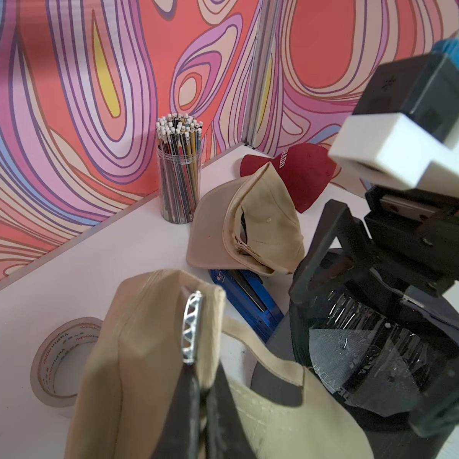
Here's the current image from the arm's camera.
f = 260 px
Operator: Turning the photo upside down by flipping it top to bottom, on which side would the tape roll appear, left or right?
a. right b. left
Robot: b. left
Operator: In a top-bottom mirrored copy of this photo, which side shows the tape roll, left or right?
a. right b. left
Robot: b. left
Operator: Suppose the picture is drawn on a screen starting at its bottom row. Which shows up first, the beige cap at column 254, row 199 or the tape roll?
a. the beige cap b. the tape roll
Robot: b. the tape roll
